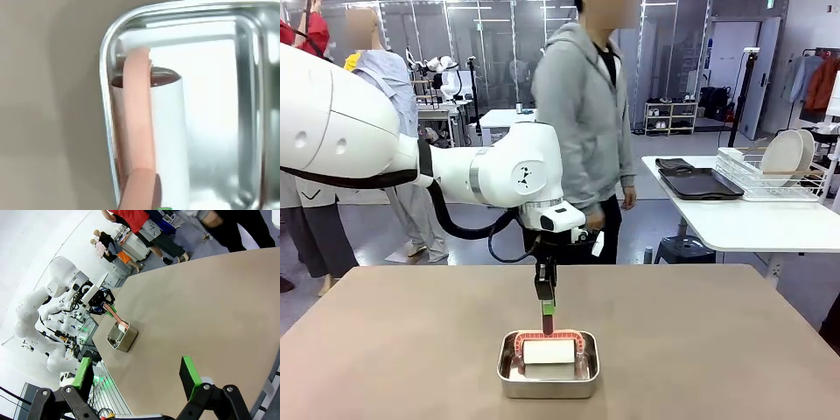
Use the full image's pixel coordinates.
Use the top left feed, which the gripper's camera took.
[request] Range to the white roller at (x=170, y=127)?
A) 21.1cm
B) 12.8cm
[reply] A) 21.1cm
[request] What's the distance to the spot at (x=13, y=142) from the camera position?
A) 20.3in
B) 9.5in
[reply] B) 9.5in
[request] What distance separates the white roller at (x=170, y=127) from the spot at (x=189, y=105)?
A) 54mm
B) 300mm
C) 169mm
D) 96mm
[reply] A) 54mm
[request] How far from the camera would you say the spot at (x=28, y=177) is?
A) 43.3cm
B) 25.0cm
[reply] B) 25.0cm
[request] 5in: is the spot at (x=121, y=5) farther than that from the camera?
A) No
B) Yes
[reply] B) Yes
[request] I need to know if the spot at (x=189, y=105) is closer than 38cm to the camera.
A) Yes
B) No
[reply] A) Yes
